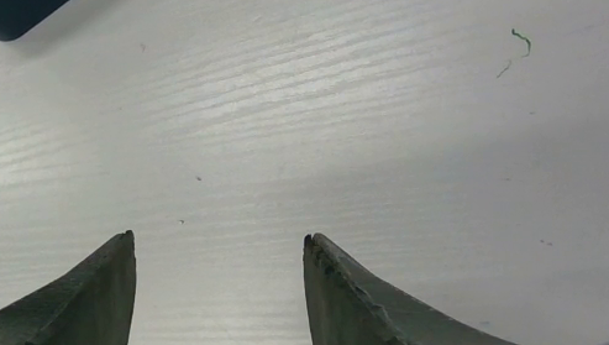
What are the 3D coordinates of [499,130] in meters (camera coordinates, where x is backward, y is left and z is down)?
(-0.206, -0.069, -0.015)

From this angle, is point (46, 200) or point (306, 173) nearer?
point (306, 173)

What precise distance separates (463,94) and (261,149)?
81 mm

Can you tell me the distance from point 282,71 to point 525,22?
3.60 inches

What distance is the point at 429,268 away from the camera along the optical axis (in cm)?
20.8

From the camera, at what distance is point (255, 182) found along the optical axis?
22.8 cm

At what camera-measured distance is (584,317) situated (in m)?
0.20

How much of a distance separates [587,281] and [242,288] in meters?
0.12

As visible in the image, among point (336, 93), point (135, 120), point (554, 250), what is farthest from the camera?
point (135, 120)

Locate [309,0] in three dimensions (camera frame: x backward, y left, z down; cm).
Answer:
(-22.8, -0.1, -7.2)

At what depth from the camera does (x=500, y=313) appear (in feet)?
0.66

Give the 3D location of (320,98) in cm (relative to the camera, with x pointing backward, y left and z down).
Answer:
(-22.3, -0.6, -3.0)

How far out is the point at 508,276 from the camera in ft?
0.66

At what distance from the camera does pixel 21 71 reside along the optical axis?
0.26 metres

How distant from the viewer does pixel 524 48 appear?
0.21 m

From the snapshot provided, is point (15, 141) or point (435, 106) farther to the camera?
point (15, 141)

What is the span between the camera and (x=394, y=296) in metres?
0.10

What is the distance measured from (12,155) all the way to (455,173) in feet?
0.70

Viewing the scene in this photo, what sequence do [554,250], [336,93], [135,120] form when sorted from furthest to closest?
1. [135,120]
2. [336,93]
3. [554,250]

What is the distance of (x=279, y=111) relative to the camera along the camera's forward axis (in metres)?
0.23

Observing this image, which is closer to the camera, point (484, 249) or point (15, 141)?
point (484, 249)

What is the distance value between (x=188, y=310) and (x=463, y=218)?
0.394 feet

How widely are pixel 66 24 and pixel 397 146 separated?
0.577 feet
